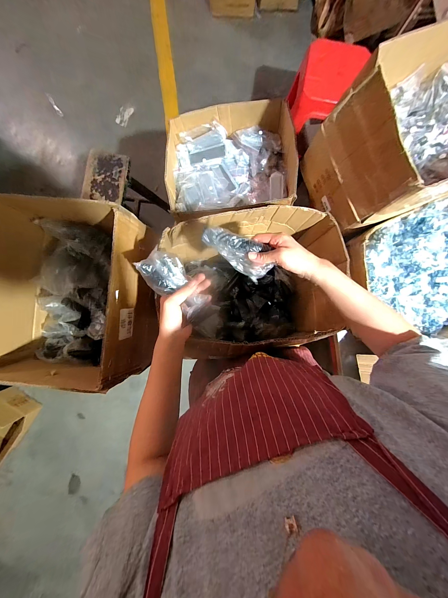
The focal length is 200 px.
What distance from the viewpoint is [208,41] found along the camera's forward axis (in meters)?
1.336

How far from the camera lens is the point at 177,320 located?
375mm

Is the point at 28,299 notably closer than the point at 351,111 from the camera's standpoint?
No

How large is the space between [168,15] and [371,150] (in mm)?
1742

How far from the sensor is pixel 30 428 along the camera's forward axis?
119.5cm

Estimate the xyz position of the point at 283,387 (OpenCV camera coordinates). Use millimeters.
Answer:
(79, 116, 267)

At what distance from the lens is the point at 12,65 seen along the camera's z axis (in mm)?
1257

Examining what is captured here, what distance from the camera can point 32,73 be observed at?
128.6cm

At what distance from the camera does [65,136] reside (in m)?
1.311

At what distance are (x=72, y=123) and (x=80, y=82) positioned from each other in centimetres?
31.4

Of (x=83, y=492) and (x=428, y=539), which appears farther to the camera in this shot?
(x=83, y=492)

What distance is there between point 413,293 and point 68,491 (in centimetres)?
192.2

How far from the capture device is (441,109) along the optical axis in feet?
1.424

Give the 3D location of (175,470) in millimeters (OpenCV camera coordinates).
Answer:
(-57, 201, 236)

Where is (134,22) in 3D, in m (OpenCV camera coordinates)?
(-0.649, -2.010, 1.472)

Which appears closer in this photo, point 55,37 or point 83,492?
point 83,492

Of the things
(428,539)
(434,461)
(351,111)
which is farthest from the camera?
(351,111)

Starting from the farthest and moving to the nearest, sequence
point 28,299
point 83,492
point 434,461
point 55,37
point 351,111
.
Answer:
1. point 55,37
2. point 83,492
3. point 28,299
4. point 351,111
5. point 434,461

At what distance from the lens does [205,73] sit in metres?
1.433

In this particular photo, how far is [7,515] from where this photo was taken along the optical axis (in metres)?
1.202

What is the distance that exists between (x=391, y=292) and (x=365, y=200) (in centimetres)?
21.2

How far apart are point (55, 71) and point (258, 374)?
2216 millimetres

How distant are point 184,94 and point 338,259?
1577mm
